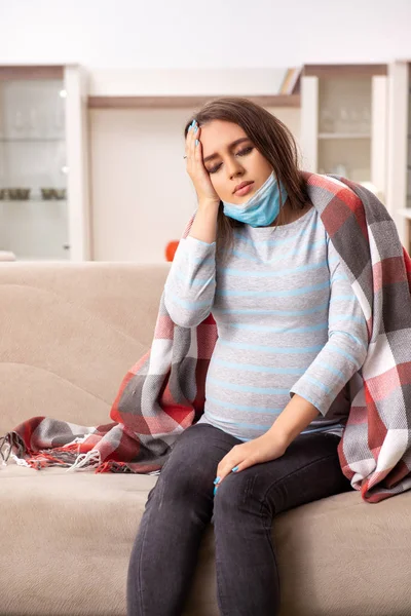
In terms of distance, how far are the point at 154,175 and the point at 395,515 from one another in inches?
172

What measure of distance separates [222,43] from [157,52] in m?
0.43

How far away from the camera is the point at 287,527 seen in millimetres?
1391

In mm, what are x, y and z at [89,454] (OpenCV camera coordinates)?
(-246, 312, 1742)

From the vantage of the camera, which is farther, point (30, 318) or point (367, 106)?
point (367, 106)

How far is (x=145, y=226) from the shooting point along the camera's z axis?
559 cm

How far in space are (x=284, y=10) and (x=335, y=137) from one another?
914mm

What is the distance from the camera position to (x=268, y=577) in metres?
1.28

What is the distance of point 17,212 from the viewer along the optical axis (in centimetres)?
546

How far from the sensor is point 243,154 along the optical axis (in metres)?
1.52

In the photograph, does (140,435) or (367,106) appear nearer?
(140,435)

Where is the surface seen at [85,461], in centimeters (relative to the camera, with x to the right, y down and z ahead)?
(-25, 32, 173)

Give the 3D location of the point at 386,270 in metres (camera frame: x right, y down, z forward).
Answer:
(0.33, -0.07, 1.51)

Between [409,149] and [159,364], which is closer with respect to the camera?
[159,364]

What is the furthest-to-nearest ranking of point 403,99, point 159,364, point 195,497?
point 403,99 → point 159,364 → point 195,497

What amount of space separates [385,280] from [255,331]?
0.26 metres

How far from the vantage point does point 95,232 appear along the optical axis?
18.3 ft

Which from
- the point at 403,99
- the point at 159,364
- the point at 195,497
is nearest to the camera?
the point at 195,497

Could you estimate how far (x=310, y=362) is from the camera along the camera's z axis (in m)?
1.50

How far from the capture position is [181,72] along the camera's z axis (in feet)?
17.7

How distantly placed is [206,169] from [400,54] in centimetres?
428

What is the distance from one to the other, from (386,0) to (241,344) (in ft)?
14.8

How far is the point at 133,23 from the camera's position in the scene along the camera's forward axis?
17.7 ft
